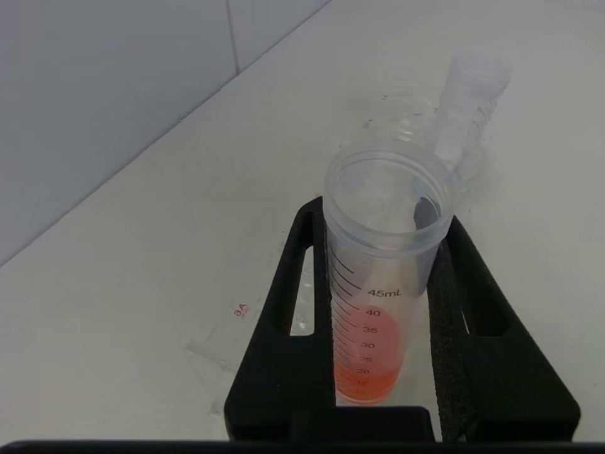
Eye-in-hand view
**Question:** The tube @ column 374, row 341 is how far from the camera? A rough figure will do. Tell me briefly.
**Answer:** Maybe 12 centimeters.

**Question:** Between the surface at column 263, row 63 and the tube @ column 374, row 341, what's the distance? A rough figure will do. Tell me briefly.
**Answer:** roughly 41 centimeters

**Question:** How far from the camera would you say the surface at column 179, row 62 is? A rough figure will do. Tell me briefly.
**Answer:** 37 centimeters.

**Question:** What's the depth to the surface at column 342, row 122? A rough figure will do. Tell me briefly.
**Answer:** It's about 39 centimeters away.

**Question:** depth of the surface at column 263, row 63
A rough figure will do. Tell me briefly.
**Answer:** The depth is 47 centimeters.

**Question:** How much greater is the camera distance to the surface at column 168, row 190 than to the surface at column 579, row 335? A rough figure will do. Tell me briefly.
**Answer:** Looks like 9 centimeters.

**Question:** Is the separation between the surface at column 396, row 38 and the camera under 29 centimeters?
**Answer:** nope

**Question:** Please report the distance between the lens and the surface at column 587, row 197. A rough figure will do. Tell me briefly.
**Answer:** 32 centimeters or so.

